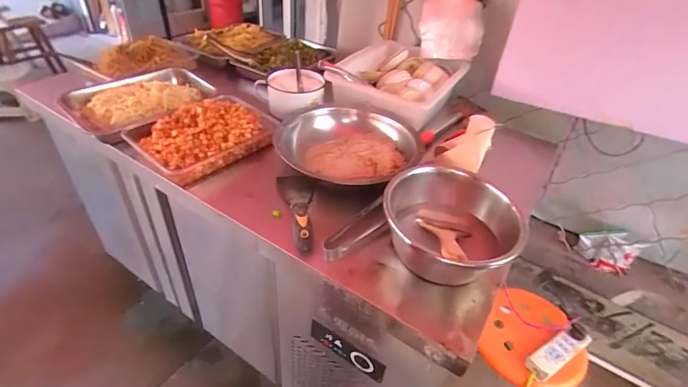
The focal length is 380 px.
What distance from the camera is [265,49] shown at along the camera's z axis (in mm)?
1162

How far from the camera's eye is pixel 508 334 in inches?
37.32

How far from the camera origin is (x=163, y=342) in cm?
128.7

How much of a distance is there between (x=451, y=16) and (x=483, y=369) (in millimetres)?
1091

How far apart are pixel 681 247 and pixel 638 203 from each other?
0.789ft

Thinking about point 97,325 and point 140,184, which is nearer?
point 140,184

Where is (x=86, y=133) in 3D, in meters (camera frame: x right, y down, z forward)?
(-0.548, -0.128, 0.800)

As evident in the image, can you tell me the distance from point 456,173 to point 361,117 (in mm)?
297

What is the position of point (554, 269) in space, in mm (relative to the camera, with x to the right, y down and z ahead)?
(664, 241, 1185)

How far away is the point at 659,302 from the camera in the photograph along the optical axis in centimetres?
109.3

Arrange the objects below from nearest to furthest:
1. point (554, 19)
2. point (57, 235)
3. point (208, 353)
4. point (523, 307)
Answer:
point (554, 19) → point (523, 307) → point (208, 353) → point (57, 235)

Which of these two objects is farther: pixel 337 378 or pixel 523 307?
pixel 523 307

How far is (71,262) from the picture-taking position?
145.3 cm

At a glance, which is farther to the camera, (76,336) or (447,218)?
(76,336)

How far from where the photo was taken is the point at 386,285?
59.2cm

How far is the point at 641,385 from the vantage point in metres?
1.30

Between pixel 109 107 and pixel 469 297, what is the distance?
82.5cm

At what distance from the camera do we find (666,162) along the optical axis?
0.91 metres

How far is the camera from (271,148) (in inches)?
32.85

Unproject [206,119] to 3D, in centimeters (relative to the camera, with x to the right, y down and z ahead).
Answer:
(-27.4, -14.7, 75.0)

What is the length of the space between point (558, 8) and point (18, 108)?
2703 mm

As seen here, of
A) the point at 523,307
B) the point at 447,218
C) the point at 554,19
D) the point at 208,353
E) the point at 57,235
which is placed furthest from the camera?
the point at 57,235

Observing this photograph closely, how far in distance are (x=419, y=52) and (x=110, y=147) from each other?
2.695 ft
